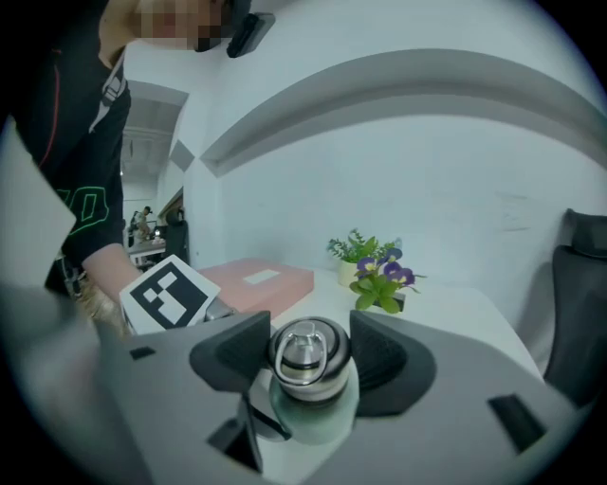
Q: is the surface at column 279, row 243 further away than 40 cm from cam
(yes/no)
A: yes
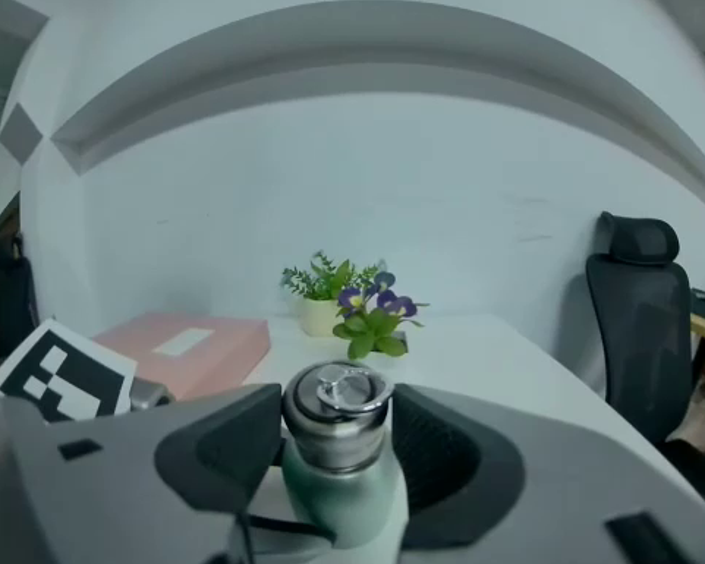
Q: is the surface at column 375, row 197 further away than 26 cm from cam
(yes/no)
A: yes
